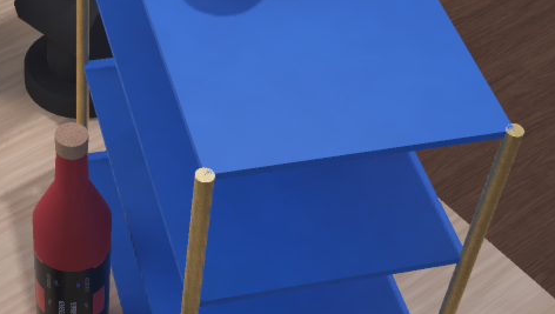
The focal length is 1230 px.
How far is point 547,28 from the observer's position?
9.415ft

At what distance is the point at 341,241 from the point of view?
103.2 cm

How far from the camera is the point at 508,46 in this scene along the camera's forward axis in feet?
9.224

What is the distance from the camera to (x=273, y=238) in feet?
3.364

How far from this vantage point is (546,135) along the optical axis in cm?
262.8

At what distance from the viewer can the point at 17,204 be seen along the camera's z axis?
1.416m

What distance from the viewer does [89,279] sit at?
119.3 centimetres
